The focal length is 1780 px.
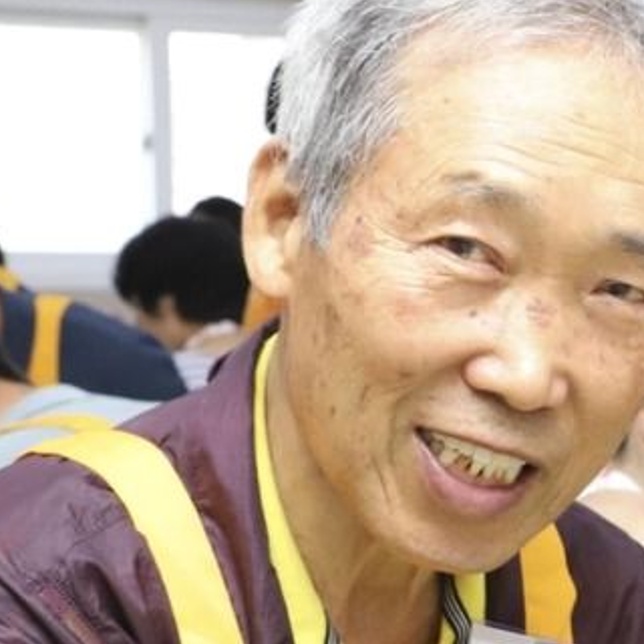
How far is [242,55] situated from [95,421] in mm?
6434

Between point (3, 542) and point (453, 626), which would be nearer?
point (3, 542)

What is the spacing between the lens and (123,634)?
91cm

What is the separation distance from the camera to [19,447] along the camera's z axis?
169cm

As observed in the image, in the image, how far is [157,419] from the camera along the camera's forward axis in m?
1.03

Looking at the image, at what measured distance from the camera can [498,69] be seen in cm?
88

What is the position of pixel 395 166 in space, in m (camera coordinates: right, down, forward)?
(0.04, -0.08, 0.90)

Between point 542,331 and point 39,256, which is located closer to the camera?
point 542,331

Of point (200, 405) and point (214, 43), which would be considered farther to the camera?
point (214, 43)

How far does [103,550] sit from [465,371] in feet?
0.68

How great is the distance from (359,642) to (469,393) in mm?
225

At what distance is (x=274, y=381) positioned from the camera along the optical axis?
1.05 m

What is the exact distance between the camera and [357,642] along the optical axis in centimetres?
104

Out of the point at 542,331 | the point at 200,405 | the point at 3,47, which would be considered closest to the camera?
the point at 542,331

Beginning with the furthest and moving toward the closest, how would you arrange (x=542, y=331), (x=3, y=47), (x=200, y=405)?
(x=3, y=47) → (x=200, y=405) → (x=542, y=331)

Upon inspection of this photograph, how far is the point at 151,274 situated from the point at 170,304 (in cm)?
9

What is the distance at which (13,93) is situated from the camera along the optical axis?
7487 mm

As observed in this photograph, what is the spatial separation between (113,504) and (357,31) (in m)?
0.28

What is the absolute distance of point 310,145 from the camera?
0.94 metres

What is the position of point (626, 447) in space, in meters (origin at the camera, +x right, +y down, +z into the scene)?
(0.42, 0.17, 2.46)

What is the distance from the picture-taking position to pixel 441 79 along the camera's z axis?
2.92 feet

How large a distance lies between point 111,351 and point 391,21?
2016mm

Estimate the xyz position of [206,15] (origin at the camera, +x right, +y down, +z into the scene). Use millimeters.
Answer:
(-498, -1323, 7713)
